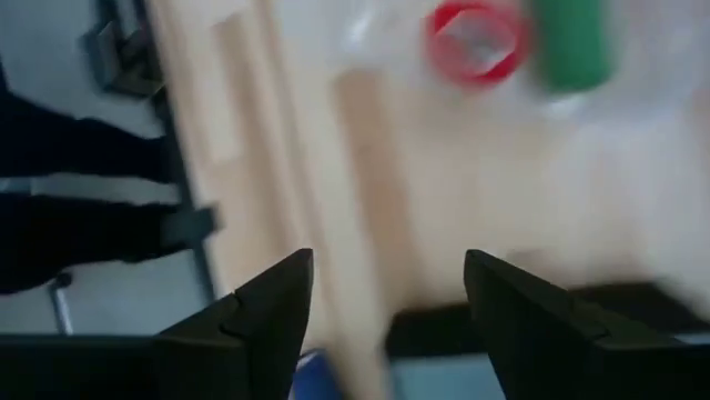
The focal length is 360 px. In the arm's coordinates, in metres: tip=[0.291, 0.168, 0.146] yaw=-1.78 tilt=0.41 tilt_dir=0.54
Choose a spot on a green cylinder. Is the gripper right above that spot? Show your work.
Green cylinder: at (575, 55)
Spot straight below the gripper: (432, 214)
Gap right in the image ≈ 0.077 m
Gap up in the image ≈ 0.093 m
Image right, in the arm's axes = (cos(yaw), sin(yaw)) = (cos(-1.78), sin(-1.78)) = (-0.208, -0.978)
Image up, in the arm's axes = (-sin(yaw), cos(yaw)) = (0.978, -0.208)
Move = gap right × image right + gap up × image up = 0.077 × (-0.208, -0.978) + 0.093 × (0.978, -0.208) = (0.075, -0.095) m
Target = tip + move = (0.291, 0.168) + (0.075, -0.095) = (0.366, 0.073) m
Length of the move = √(0.075² + (-0.095)²) = 0.121 m
Lined up (within 0.02 m)? 0.121 ≥ 0.02, so no
